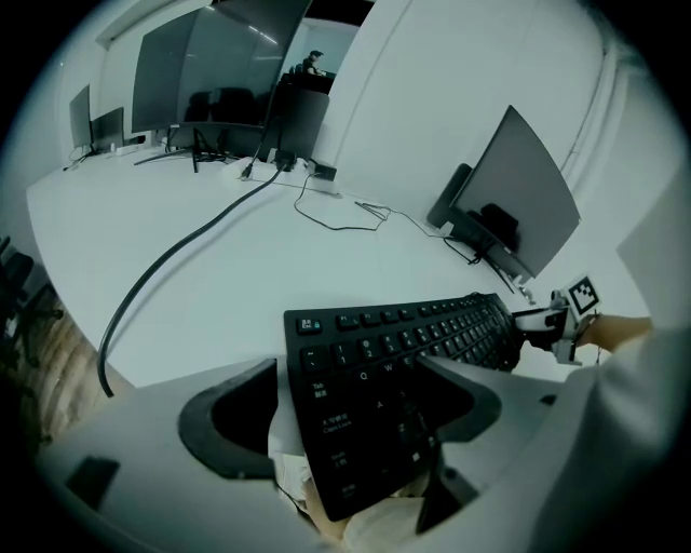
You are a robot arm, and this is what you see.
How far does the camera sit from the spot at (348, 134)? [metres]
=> 0.451
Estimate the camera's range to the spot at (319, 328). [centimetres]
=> 11.1
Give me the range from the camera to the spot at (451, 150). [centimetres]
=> 45.0
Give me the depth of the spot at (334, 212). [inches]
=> 12.7
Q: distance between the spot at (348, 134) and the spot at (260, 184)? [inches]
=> 14.6
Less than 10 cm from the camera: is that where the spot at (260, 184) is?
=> no
